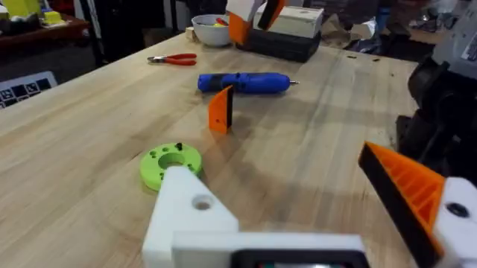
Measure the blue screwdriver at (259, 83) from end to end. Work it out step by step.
True size ≈ 24.1 cm
Edge pixels: (197, 83), (297, 83)
Apparent size = 297 − 197 = 100 px
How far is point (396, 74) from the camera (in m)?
0.753
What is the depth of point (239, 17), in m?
0.351
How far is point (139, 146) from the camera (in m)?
0.448
